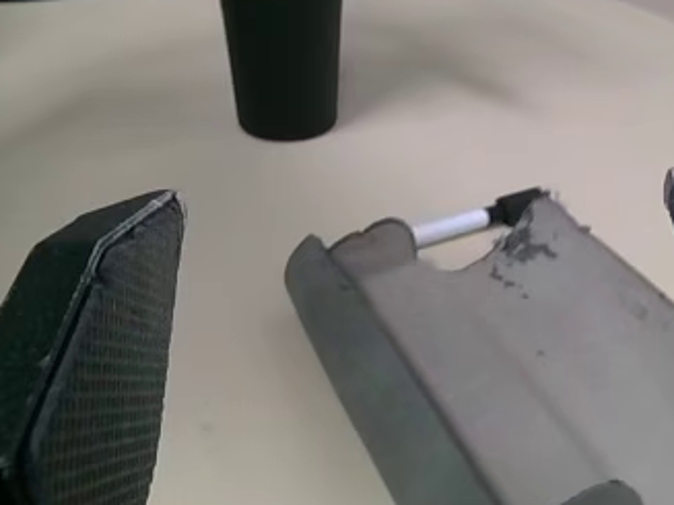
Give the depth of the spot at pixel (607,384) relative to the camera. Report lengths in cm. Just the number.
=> 28.9
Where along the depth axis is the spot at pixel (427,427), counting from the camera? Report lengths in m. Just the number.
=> 0.244
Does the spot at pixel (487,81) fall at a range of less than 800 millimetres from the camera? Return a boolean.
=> true
